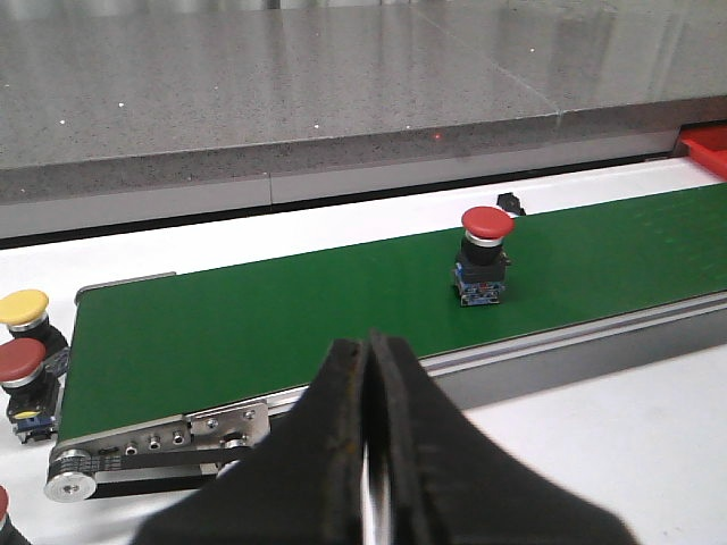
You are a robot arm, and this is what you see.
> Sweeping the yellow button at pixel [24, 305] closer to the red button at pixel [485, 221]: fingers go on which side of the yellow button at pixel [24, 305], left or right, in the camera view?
left
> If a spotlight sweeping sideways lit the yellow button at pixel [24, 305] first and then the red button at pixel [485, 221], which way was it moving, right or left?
right
